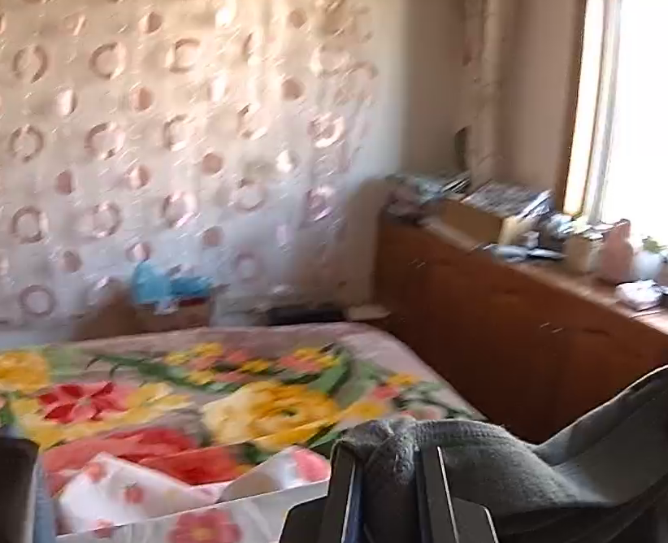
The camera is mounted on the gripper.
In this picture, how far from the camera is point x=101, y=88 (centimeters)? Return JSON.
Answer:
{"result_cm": 170.4}
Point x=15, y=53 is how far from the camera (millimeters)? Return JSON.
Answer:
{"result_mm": 1503}
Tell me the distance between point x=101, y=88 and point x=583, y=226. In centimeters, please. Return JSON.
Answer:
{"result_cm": 193.7}
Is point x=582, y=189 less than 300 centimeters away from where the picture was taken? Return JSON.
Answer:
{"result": true}
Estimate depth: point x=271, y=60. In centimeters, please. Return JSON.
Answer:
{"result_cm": 196.7}
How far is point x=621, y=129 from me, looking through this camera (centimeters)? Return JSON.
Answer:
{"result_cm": 177.1}
